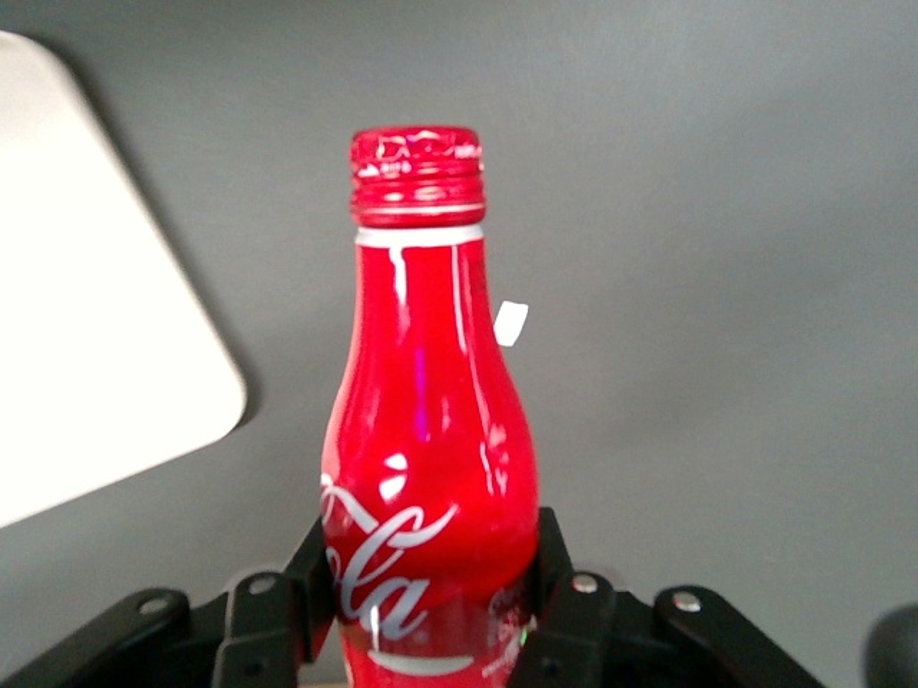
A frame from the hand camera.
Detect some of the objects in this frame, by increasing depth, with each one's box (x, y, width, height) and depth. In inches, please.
1. white rectangular board: [0, 32, 245, 495], 14.1 in
2. small white paper piece: [493, 301, 36, 46], 14.4 in

